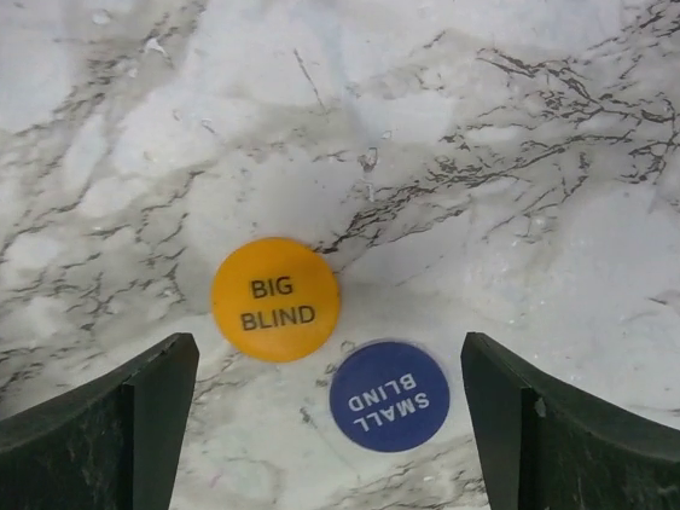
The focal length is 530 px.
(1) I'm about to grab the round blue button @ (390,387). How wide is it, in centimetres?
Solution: about 4.7 cm
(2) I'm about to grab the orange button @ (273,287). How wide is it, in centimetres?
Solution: about 4.9 cm
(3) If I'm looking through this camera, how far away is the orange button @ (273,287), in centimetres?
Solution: about 19.7 cm
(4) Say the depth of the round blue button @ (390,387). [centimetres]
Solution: about 20.6 cm
